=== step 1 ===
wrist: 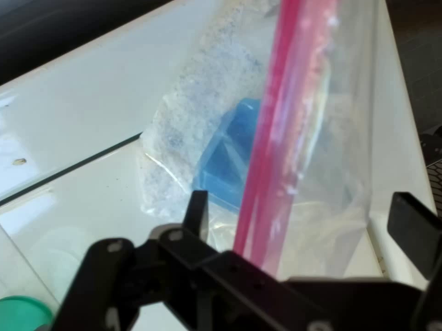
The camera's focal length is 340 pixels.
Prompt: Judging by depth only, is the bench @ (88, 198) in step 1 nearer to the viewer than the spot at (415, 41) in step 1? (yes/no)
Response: Yes

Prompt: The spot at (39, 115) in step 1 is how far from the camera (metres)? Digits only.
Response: 0.287

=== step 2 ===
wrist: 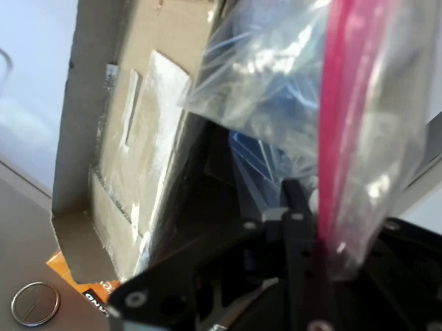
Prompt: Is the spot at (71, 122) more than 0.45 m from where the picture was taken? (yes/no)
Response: No

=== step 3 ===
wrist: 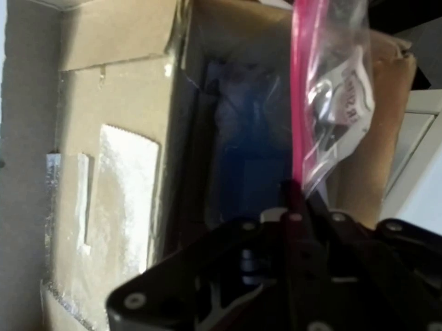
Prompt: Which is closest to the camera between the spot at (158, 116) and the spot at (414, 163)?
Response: spot at (158, 116)

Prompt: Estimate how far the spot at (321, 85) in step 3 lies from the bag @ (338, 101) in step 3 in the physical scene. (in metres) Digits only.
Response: 0.010

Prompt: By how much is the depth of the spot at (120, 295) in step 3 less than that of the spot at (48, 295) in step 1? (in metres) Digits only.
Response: 0.252

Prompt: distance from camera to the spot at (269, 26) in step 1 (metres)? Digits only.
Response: 0.281

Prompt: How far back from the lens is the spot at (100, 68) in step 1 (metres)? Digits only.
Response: 0.280

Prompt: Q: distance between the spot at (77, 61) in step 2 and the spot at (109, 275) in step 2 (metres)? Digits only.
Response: 0.161

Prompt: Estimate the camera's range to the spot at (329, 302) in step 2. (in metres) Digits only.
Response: 0.075

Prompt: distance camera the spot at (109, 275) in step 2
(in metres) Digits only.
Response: 0.264

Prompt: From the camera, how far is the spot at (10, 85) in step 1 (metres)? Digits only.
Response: 0.278

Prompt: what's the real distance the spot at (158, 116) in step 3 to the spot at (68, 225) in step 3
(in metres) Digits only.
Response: 0.102

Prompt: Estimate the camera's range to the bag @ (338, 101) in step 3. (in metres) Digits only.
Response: 0.143

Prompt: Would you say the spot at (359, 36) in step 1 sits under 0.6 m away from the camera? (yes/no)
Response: Yes

